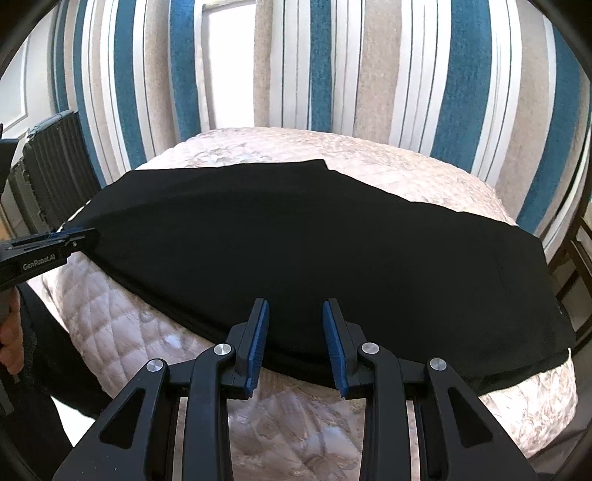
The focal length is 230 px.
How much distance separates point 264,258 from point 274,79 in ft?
1.882

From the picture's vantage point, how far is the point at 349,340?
0.267ft

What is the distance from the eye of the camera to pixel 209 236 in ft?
0.552

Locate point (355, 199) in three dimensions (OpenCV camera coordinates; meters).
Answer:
(0.057, -0.044, 0.204)

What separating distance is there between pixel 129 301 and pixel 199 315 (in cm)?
6.8

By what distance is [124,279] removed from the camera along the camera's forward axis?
0.143m

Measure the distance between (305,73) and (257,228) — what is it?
1.849 feet

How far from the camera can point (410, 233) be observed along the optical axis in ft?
0.564

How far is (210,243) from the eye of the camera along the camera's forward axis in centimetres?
16.2

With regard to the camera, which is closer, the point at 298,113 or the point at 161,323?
the point at 161,323

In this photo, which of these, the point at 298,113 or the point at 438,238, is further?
the point at 298,113

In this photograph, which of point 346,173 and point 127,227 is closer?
point 127,227

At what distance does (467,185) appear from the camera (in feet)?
1.031

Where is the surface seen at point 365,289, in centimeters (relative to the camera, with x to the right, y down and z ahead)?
(4.4, 2.6, 13.5)

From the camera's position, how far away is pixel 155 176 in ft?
0.875

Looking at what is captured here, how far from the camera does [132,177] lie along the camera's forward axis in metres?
0.273

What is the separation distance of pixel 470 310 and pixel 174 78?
80.1 centimetres

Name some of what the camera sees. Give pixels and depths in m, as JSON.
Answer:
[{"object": "bed", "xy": [407, 170], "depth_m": 0.316}]
